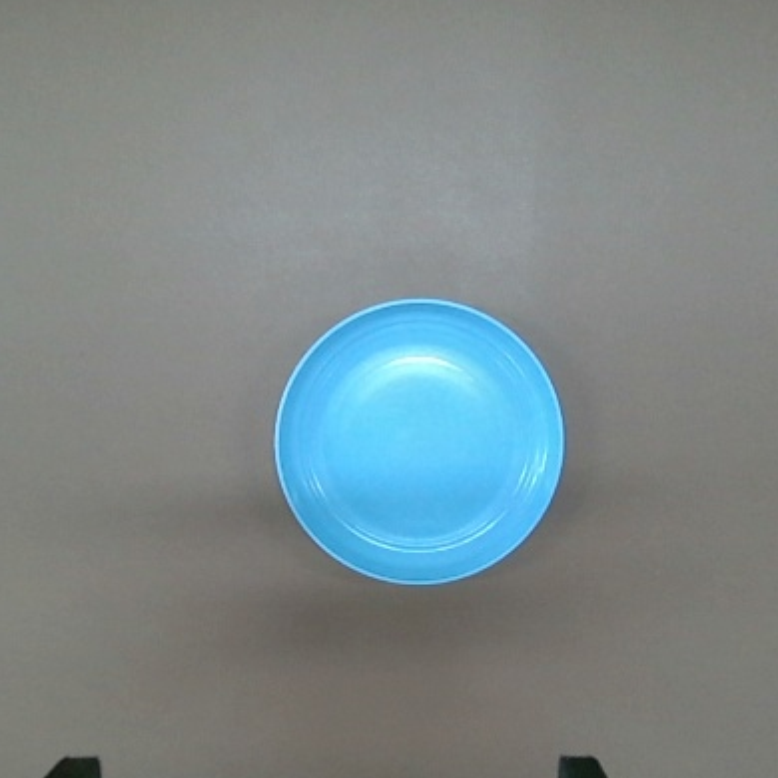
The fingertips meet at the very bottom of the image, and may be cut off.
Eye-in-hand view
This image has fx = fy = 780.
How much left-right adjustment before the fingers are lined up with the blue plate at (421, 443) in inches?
1.5 in to the right.

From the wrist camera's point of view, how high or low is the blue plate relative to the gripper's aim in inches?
2.2 in up.

